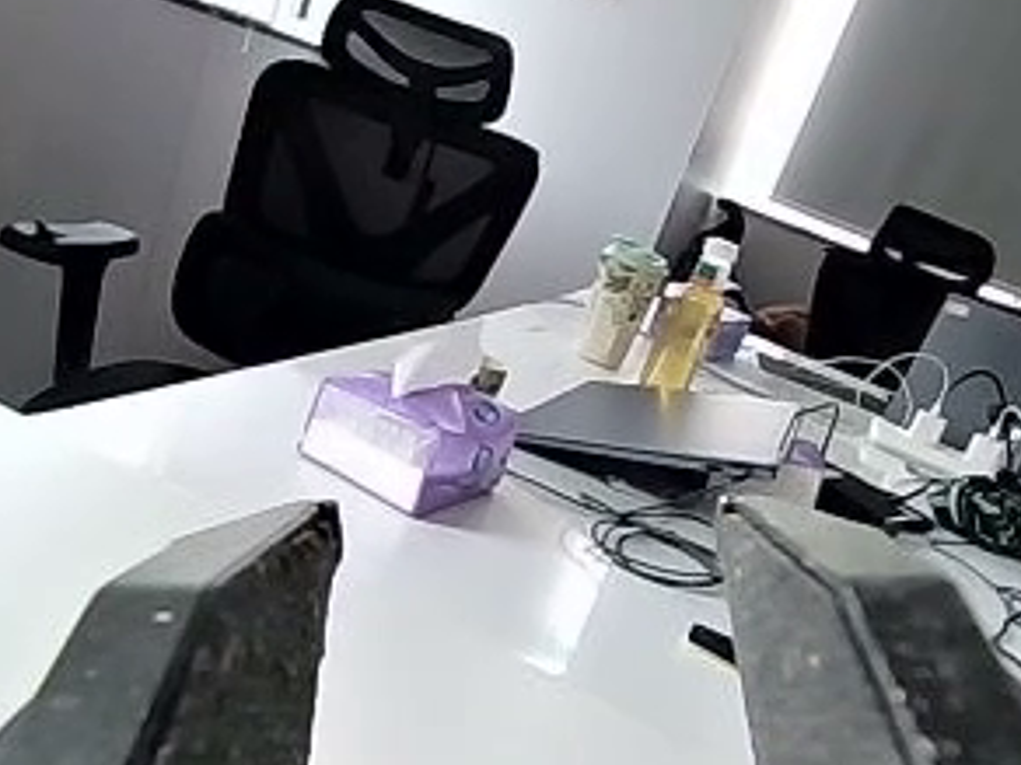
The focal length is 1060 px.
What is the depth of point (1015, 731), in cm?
6.2
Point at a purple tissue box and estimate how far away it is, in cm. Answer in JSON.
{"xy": [431, 452], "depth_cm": 65.5}
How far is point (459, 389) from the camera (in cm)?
72.6
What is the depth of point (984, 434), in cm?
141.3
